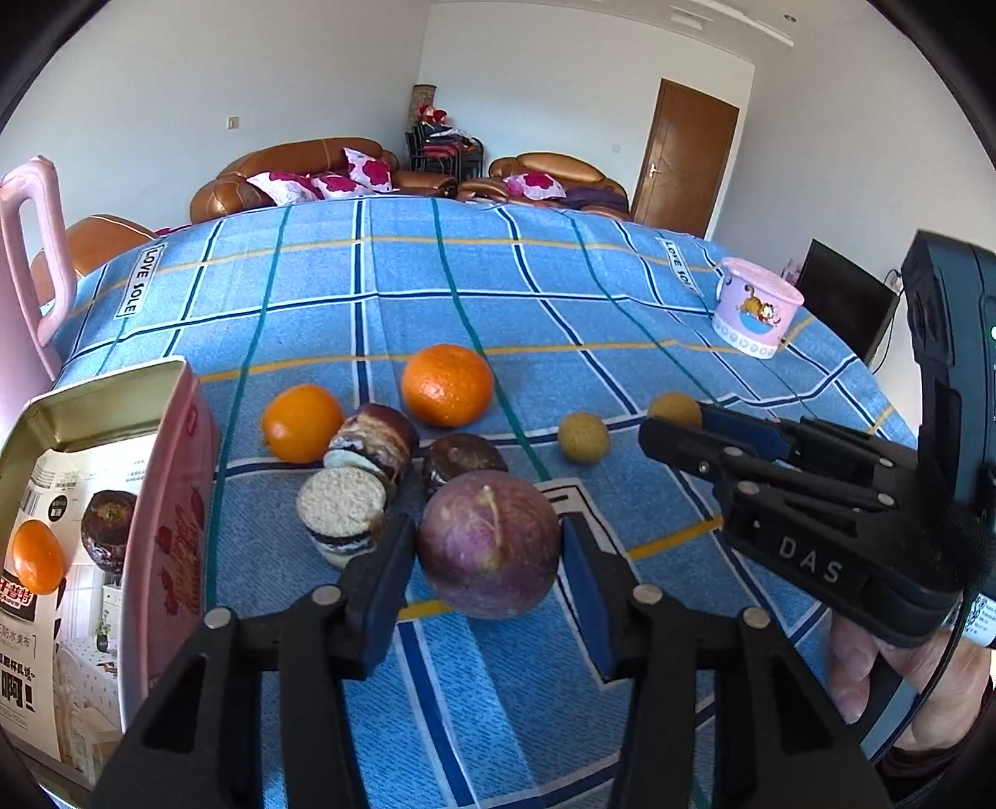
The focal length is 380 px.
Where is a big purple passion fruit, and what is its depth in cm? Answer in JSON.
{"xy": [489, 551], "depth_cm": 9.9}
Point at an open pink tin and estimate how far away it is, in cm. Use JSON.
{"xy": [178, 498], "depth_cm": 10.9}
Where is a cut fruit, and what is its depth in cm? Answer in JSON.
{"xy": [341, 508], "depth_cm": 12.1}
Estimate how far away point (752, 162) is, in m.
2.403
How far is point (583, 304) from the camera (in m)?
0.326
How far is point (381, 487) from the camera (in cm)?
13.1
